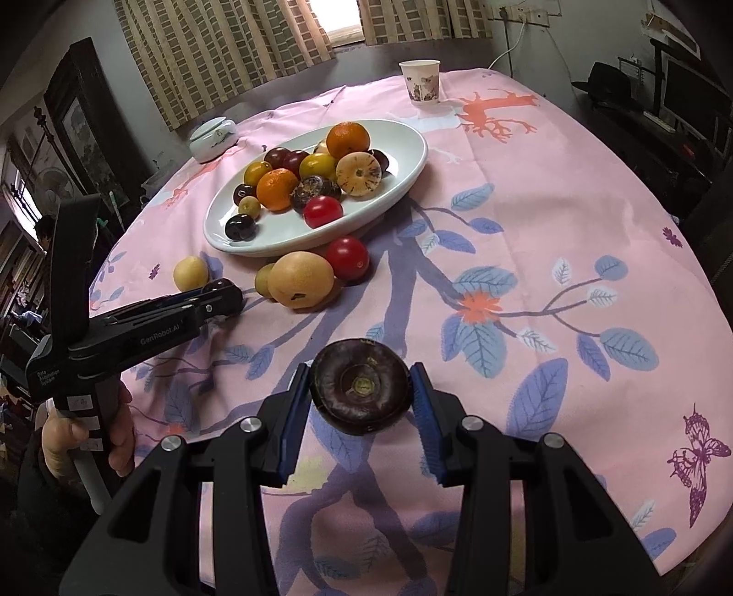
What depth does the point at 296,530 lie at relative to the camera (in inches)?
4.00

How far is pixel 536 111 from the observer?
0.29 m

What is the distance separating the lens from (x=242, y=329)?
0.20 metres

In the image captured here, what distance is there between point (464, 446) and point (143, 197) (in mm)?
1744

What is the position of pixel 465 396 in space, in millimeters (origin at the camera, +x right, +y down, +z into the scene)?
(53, 50, 132)

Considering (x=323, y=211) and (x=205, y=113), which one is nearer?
(x=323, y=211)

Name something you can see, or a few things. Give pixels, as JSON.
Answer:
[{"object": "dark brown water chestnut", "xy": [360, 388]}, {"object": "plate", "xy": [274, 239]}]

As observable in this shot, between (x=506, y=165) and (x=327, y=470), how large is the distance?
0.974 ft

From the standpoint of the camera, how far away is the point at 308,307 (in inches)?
7.85

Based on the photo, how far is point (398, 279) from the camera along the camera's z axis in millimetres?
192

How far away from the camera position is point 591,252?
0.15 meters

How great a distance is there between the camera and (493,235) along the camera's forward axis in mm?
192

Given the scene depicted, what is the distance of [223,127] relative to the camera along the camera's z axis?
1.747 feet

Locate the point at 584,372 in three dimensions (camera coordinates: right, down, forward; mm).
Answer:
(119, 39, 113)

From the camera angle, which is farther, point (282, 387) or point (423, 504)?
point (282, 387)

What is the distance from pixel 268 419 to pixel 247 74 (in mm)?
1292

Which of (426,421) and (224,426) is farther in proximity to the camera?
(224,426)

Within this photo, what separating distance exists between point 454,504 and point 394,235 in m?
0.19
